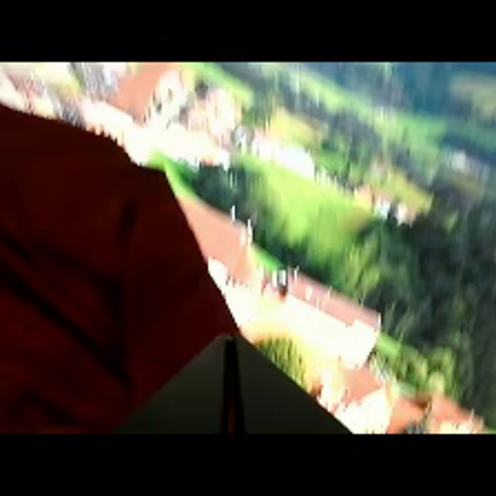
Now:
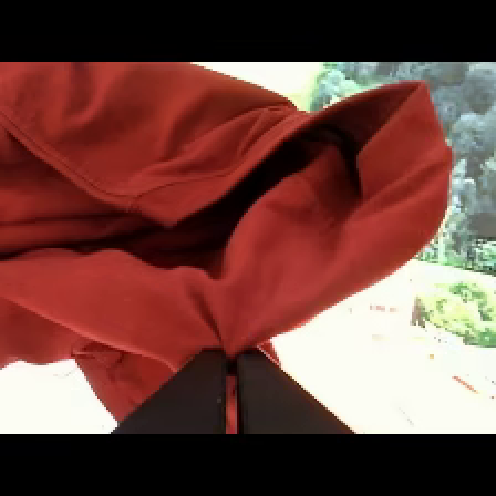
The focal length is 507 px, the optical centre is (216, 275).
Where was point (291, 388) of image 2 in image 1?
on the gripper
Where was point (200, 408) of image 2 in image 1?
on the gripper
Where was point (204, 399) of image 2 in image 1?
on the gripper
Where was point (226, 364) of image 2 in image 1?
on the gripper
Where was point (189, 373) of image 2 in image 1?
on the gripper
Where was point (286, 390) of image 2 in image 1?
on the gripper
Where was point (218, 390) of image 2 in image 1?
on the gripper
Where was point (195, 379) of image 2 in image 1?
on the gripper
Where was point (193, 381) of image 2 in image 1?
on the gripper
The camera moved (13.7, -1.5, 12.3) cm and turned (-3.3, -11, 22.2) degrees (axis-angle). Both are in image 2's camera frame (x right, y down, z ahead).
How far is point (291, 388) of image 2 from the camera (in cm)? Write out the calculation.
Same point in image 1: it moves with the camera, so can't triangulate
Depth by eye: about 12.2 cm
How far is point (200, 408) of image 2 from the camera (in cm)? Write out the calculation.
Same point in image 1: it moves with the camera, so can't triangulate
Depth by eye: about 11.1 cm
